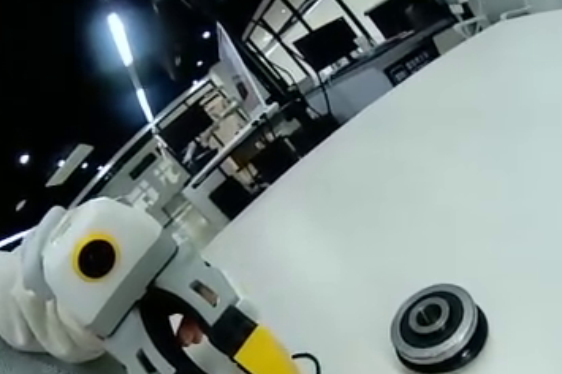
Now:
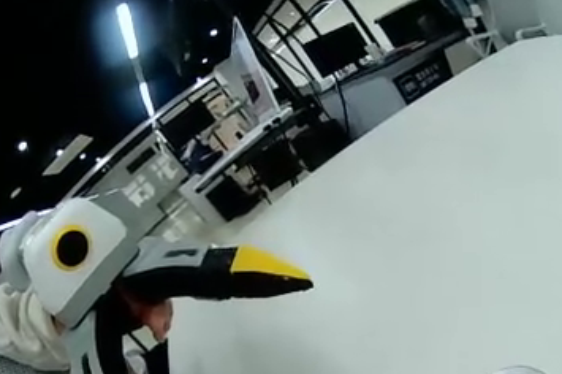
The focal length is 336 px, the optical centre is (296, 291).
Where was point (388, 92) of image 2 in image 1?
[379, 82]
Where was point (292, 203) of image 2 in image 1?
[279, 190]
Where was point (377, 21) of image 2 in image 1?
[367, 13]
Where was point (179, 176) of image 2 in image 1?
[182, 179]
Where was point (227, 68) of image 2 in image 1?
[221, 70]
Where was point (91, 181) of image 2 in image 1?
[94, 189]
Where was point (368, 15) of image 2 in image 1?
[357, 8]
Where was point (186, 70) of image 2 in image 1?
[179, 75]
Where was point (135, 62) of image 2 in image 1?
[130, 69]
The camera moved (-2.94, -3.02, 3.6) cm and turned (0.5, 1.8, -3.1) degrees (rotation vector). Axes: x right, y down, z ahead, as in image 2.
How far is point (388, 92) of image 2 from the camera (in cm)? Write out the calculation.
Match in image 1: (379, 82)
Lens distortion: too large to triangulate
Estimated depth ~ 177.0 cm
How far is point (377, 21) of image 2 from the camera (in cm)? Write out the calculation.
Match in image 1: (367, 13)
Lens distortion: too large to triangulate
Estimated depth ~ 257.2 cm
